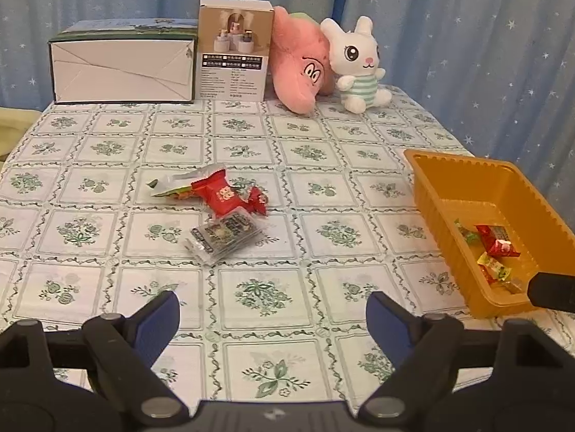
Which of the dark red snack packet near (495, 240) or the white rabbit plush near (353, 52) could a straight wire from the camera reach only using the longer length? the white rabbit plush
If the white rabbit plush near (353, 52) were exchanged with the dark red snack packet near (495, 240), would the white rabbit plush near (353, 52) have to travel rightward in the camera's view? yes
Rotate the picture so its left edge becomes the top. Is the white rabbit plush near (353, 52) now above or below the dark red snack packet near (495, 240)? above
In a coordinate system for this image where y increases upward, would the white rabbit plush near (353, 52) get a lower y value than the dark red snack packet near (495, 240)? no
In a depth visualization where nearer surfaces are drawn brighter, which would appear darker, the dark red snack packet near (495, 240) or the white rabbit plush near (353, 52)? the white rabbit plush
